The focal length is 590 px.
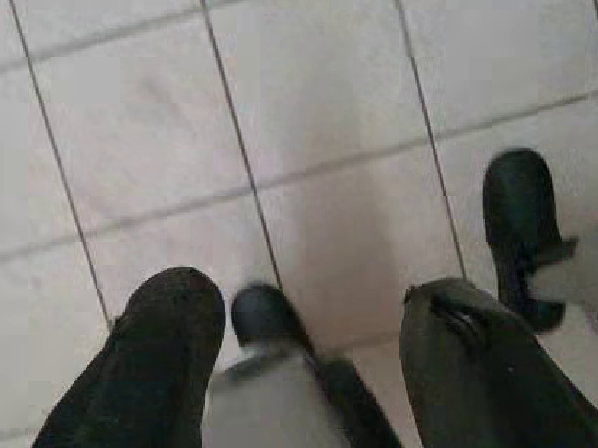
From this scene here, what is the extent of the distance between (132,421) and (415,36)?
628 millimetres

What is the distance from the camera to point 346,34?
2.074 feet

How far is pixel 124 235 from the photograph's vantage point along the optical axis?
643 millimetres

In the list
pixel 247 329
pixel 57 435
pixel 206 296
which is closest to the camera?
pixel 57 435

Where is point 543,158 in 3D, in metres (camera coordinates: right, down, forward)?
(0.258, -0.068, 0.636)

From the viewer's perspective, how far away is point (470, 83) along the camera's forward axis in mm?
636

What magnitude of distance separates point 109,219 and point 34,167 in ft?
0.329

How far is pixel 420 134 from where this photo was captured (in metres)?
0.636

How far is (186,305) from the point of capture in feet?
0.284

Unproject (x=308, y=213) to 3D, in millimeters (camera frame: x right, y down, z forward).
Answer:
(10, -10, 640)

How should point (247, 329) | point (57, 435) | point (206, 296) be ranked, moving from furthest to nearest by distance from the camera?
point (247, 329), point (206, 296), point (57, 435)

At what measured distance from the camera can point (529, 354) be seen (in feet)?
0.234

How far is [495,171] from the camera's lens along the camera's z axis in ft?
2.078

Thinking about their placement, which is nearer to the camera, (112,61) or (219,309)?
(219,309)

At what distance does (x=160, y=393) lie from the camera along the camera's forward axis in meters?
0.065

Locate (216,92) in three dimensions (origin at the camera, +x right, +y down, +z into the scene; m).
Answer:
(-0.088, -0.140, 0.632)

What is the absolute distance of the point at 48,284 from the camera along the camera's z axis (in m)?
0.642

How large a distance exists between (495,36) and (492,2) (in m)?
0.036

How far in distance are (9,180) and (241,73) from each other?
283 millimetres

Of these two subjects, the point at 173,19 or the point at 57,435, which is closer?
the point at 57,435

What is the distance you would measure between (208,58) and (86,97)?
0.461 feet

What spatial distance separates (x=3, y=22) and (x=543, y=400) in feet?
2.288

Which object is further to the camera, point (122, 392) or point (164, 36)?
point (164, 36)
